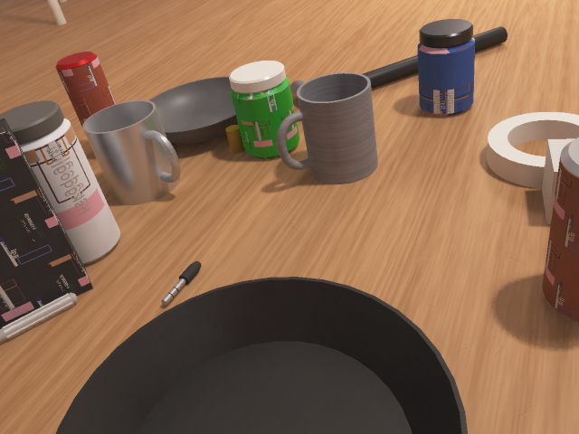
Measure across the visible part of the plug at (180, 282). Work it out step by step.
Actual span ≈ 5.2 cm
Opposite edges: (162, 303), (199, 262)
Span in the image = √((199 − 162)² + (303 − 262)²) = 55 px
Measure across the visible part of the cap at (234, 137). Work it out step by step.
Actual span ≈ 3.5 cm
Opposite edges: (231, 126), (238, 153)
Span in the image = √((238 − 231)² + (153 − 126)²) = 28 px
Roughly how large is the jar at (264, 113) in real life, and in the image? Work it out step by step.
Actual span ≈ 11.4 cm
Opposite edges: (254, 62), (273, 157)
Span in the image = √((273 − 254)² + (157 − 62)²) = 97 px
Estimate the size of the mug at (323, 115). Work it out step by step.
Actual span ≈ 11.9 cm
Opposite edges: (320, 76), (330, 184)
Span in the image = √((330 − 320)² + (184 − 76)²) = 108 px
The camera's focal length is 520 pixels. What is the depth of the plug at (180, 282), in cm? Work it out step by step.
Distance from the camera = focal length × actual span / span in the image = 520 × 5.2 / 55 = 49.2 cm
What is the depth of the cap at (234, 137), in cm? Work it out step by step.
Distance from the camera = focal length × actual span / span in the image = 520 × 3.5 / 28 = 65.0 cm
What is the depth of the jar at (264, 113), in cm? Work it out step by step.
Distance from the camera = focal length × actual span / span in the image = 520 × 11.4 / 97 = 61.1 cm
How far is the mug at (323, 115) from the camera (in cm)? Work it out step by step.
Distance from the camera = focal length × actual span / span in the image = 520 × 11.9 / 108 = 57.3 cm
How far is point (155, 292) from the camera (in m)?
0.477
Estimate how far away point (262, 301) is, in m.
0.397
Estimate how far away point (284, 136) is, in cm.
53.7
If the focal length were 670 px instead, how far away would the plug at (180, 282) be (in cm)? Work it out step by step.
Distance from the camera = focal length × actual span / span in the image = 670 × 5.2 / 55 = 63.3 cm
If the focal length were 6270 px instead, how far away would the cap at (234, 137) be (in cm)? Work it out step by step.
Distance from the camera = focal length × actual span / span in the image = 6270 × 3.5 / 28 = 783.8 cm
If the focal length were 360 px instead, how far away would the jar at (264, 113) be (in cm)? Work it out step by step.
Distance from the camera = focal length × actual span / span in the image = 360 × 11.4 / 97 = 42.3 cm
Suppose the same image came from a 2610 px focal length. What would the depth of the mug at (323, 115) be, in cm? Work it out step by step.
Distance from the camera = focal length × actual span / span in the image = 2610 × 11.9 / 108 = 287.6 cm
